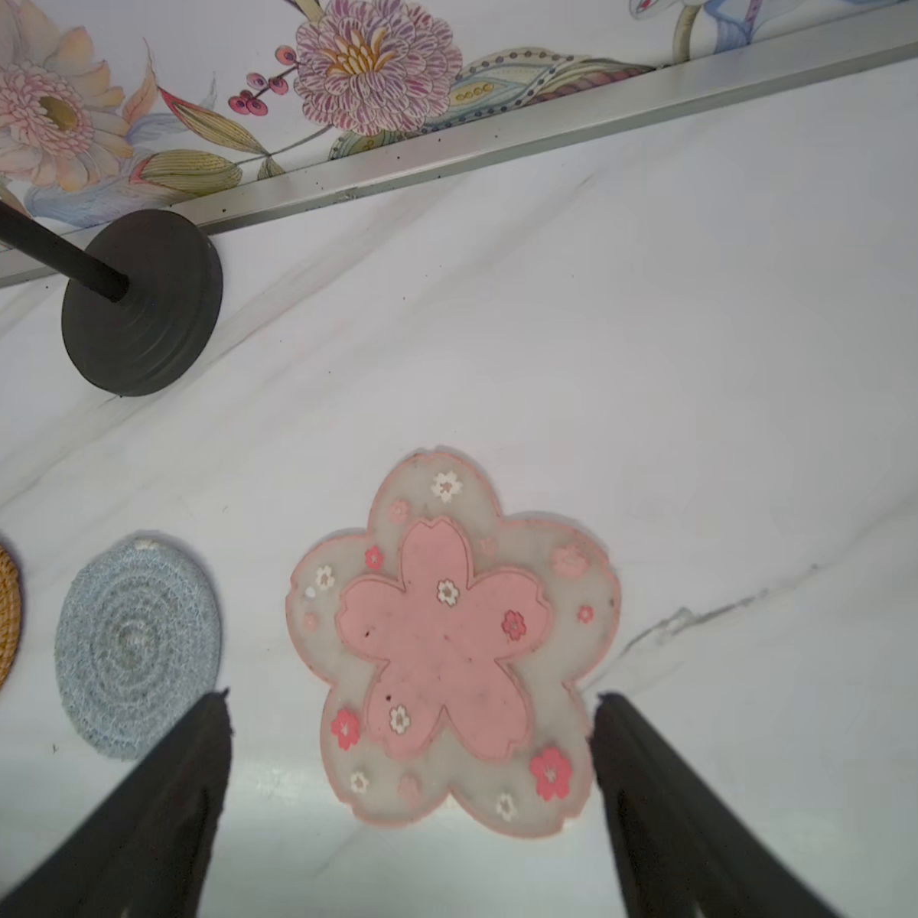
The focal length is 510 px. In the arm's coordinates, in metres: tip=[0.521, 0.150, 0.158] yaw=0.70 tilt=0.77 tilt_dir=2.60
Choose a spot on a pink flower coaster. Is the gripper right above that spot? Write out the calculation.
Pink flower coaster: at (454, 613)
Going straight down, the gripper lands at: (500, 638)
Offset right in the picture ≈ -0.021 m
Offset up in the picture ≈ 0.010 m
Picture right, in the arm's axes = (cos(yaw), sin(yaw)) = (cos(0.70), sin(0.70)) = (0.765, 0.644)
Picture up, in the arm's axes = (-sin(yaw), cos(yaw)) = (-0.644, 0.765)
Move = offset right × picture right + offset up × picture up = -0.021 × (0.765, 0.644) + 0.010 × (-0.644, 0.765) = (-0.023, -0.006) m
Goal = tip + move = (0.521, 0.150) + (-0.023, -0.006) = (0.498, 0.144) m
Length of the move = √((-0.023)² + (-0.006)²) = 0.024 m
Lined up (within 0.02 m)? 0.024 ≥ 0.02, so no
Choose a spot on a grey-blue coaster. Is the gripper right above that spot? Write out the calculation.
Grey-blue coaster: at (138, 639)
Going straight down, the gripper lands at: (500, 638)
Offset right in the picture ≈ -0.193 m
Offset up in the picture ≈ -0.004 m
Picture right, in the arm's axes = (cos(yaw), sin(yaw)) = (cos(0.70), sin(0.70)) = (0.765, 0.644)
Picture up, in the arm's axes = (-sin(yaw), cos(yaw)) = (-0.644, 0.765)
Move = offset right × picture right + offset up × picture up = -0.193 × (0.765, 0.644) + (-0.004) × (-0.644, 0.765) = (-0.145, -0.127) m
Goal = tip + move = (0.521, 0.150) + (-0.145, -0.127) = (0.376, 0.023) m
Length of the move = √((-0.145)² + (-0.127)²) = 0.193 m
Lined up (within 0.02 m)? 0.193 ≥ 0.02, so no
